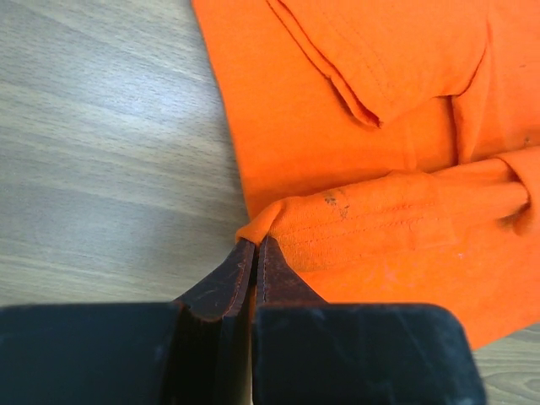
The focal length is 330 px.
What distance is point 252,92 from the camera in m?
0.163

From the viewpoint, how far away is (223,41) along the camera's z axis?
0.155 meters

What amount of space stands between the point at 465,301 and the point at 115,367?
24.2cm

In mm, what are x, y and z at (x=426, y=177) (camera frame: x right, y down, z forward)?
(79, -15, 168)

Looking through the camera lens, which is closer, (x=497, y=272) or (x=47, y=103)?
(x=47, y=103)

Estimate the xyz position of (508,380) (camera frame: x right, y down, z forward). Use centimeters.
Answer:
(18.1, 13.3, 25.1)

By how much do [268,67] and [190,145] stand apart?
55 millimetres

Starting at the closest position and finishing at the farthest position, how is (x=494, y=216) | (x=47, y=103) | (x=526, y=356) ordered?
(x=47, y=103) < (x=494, y=216) < (x=526, y=356)

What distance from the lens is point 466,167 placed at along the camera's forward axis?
0.181m

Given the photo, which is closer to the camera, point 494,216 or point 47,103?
point 47,103

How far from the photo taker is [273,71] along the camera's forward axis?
0.164 metres

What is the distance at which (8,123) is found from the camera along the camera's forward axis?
14.8 centimetres

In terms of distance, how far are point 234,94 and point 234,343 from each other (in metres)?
0.129

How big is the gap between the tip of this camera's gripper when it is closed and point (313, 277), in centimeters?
5.0

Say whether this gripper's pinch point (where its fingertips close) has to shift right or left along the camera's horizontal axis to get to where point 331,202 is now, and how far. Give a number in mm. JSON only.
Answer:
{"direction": "right", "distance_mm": 33}

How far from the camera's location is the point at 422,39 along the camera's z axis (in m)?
0.165

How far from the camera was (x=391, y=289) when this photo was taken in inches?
8.00

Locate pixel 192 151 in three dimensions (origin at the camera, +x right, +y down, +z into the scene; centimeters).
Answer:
(-4.0, -2.8, 16.8)

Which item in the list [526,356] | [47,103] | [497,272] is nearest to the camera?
[47,103]

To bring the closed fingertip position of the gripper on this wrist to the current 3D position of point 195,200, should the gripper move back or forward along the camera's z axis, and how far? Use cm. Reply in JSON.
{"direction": "forward", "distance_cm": 2.3}

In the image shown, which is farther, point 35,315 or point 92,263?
point 92,263

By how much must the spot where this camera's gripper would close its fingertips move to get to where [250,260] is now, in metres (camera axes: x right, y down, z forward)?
(-0.002, 0.002, -0.038)

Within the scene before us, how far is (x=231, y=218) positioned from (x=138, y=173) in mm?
52

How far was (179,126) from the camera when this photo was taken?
0.164m

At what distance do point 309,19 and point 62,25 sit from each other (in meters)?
0.112

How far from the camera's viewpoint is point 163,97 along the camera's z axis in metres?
0.160

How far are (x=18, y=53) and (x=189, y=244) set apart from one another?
0.378 feet
